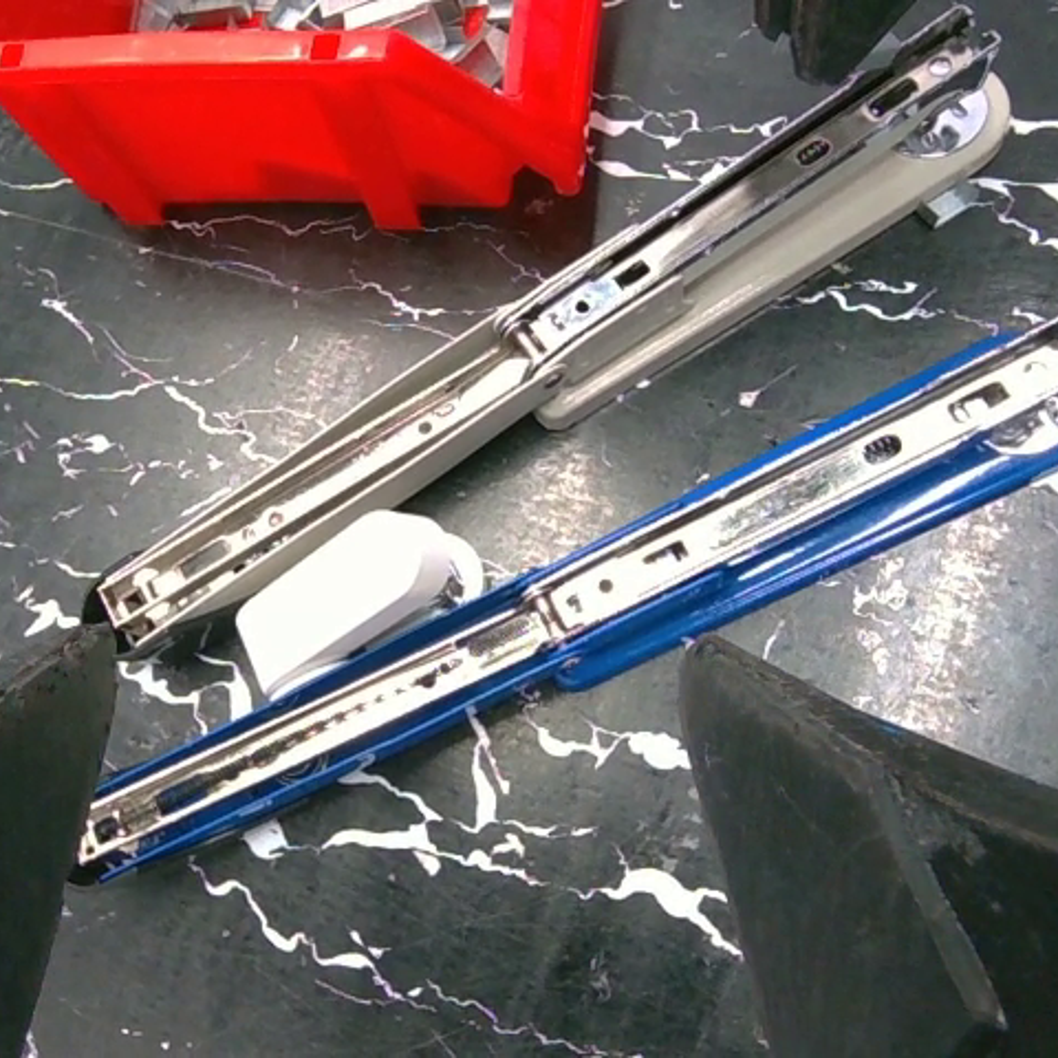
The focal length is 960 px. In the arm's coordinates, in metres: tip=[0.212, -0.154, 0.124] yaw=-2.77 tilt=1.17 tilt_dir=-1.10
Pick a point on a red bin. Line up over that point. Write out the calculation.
Red bin: pixel (247, 115)
Spot straight below the gripper: (484, 708)
Gap right in the picture ≈ -0.055 m
Gap up in the picture ≈ 0.157 m
Picture right, in the arm's axes = (cos(yaw), sin(yaw)) = (cos(-2.77), sin(-2.77)) = (-0.932, -0.363)
Picture up, in the arm's axes = (-sin(yaw), cos(yaw)) = (0.363, -0.932)
Move = gap right × picture right + gap up × picture up = -0.055 × (-0.932, -0.363) + 0.157 × (0.363, -0.932) = (0.108, -0.126) m
Goal = tip + move = (0.212, -0.154) + (0.108, -0.126) = (0.320, -0.280) m
Length of the move = √(0.108² + (-0.126)²) = 0.166 m
Lined up before moving (within 0.02 m)? 0.166 ≥ 0.02, so no
